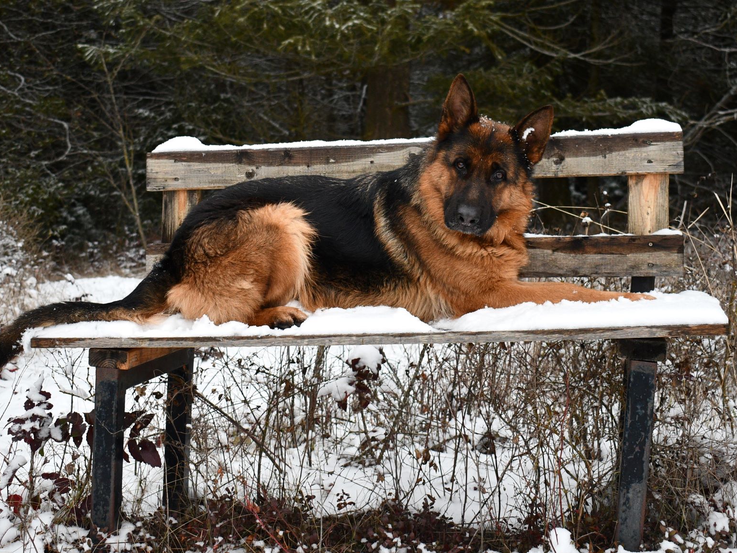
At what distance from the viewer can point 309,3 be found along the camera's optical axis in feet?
26.9

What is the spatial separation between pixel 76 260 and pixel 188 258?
10779mm

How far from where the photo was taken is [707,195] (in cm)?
1291

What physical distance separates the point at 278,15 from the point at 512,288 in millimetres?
6523

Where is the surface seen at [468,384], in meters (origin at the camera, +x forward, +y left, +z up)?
(4.26, -0.68, -0.73)

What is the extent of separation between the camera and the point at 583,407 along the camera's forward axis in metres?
3.64

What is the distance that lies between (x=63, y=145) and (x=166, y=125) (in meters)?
2.40

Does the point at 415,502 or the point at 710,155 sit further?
the point at 710,155

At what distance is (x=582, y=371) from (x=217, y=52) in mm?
8387

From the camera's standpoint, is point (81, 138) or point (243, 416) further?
point (81, 138)

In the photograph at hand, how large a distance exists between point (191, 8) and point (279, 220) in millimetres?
10748

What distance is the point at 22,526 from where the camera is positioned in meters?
2.87

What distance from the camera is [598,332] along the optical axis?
2.62 meters

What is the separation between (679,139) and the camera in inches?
154

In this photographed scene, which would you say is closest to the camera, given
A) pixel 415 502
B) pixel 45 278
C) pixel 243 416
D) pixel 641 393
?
pixel 641 393

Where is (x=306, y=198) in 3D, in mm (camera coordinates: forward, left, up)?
(3630, 363, 456)

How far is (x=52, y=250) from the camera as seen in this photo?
12568 mm

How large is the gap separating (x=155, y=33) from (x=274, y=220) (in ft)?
26.7

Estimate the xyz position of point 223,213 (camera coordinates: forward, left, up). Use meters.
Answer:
(3.40, 0.79, 0.34)

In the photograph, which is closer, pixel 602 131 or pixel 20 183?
pixel 602 131

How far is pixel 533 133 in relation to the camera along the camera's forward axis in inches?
136

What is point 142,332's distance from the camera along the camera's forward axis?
113 inches

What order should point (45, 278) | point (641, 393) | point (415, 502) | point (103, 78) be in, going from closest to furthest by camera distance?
point (641, 393) → point (415, 502) → point (45, 278) → point (103, 78)
